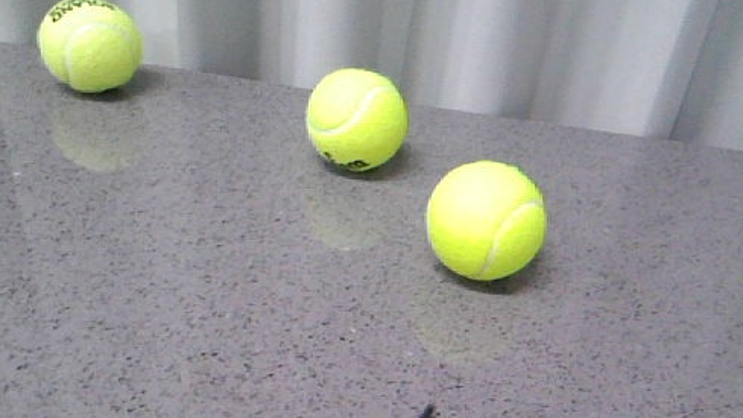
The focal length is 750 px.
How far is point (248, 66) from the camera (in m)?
0.643
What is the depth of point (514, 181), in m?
0.399
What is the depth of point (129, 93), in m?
0.566
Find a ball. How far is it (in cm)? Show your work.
Pixel: (88, 41)
Edges: (66, 82), (114, 5)
Size in pixels = √((114 − 66)² + (82 − 5)²) = 91 px
Actual size ≈ 6.4 cm
Depth = focal length × actual size / size in pixels = 750 × 6.4 / 91 = 52.7 cm
